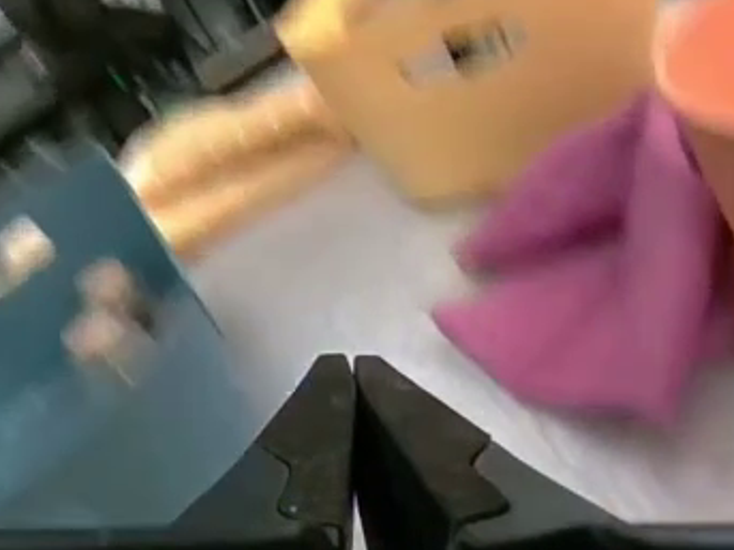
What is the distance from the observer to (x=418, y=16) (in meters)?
0.31

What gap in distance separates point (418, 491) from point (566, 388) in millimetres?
197

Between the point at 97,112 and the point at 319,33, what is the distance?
370 mm

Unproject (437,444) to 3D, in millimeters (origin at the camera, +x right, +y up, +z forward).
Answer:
(7, -18, 75)

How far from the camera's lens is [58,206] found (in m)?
0.40

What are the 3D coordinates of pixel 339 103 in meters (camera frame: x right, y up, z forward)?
(-0.016, 0.091, 0.366)

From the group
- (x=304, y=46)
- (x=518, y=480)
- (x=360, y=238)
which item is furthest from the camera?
(x=360, y=238)

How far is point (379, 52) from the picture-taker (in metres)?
0.33

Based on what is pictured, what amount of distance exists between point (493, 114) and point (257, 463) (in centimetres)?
30.5

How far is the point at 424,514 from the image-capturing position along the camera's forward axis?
0.218 ft

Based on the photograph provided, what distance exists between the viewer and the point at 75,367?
16.75 inches

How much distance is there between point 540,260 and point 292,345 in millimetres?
132

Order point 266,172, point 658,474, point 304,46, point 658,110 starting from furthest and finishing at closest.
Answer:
point 266,172 → point 304,46 → point 658,110 → point 658,474

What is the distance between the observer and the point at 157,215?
1.743 ft

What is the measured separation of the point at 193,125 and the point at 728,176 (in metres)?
0.43

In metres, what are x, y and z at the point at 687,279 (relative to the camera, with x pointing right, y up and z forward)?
(0.095, -0.001, 0.219)

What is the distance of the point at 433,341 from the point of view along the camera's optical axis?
1.062 ft

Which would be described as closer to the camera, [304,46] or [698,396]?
[698,396]

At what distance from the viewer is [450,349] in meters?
0.32

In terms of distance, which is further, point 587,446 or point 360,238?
point 360,238

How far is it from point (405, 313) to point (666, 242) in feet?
0.47

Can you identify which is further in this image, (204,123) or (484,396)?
(204,123)

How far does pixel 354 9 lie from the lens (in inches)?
14.28
